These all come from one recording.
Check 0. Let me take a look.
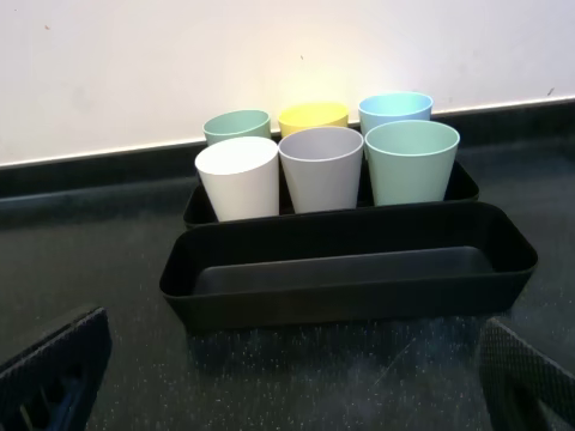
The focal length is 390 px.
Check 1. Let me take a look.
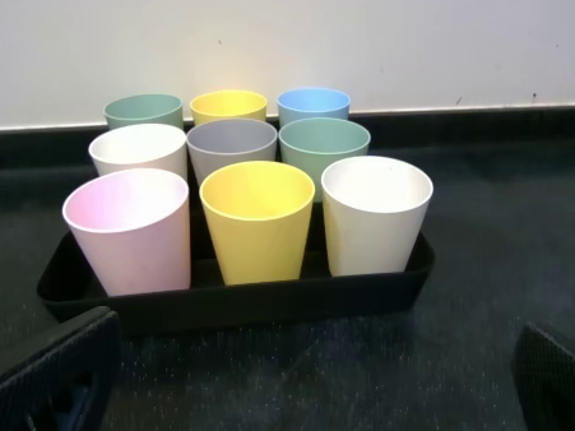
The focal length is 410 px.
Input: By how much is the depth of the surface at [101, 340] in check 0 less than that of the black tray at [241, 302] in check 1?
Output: 7.1 in
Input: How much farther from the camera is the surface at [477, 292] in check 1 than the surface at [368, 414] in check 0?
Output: 3.4 in
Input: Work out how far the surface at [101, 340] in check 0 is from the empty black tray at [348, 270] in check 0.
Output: 10.2 in
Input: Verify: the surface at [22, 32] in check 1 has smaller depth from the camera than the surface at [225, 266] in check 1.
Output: nope
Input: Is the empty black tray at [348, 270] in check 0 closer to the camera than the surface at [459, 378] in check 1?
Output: nope
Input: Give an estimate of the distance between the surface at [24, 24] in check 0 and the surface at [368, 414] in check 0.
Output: 20.4 in
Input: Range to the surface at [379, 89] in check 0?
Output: 18.0 in
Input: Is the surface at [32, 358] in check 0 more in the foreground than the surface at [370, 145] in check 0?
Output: yep
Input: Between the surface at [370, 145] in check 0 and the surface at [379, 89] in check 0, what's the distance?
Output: 6.3 in
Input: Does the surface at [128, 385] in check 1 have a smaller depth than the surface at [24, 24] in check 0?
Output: yep
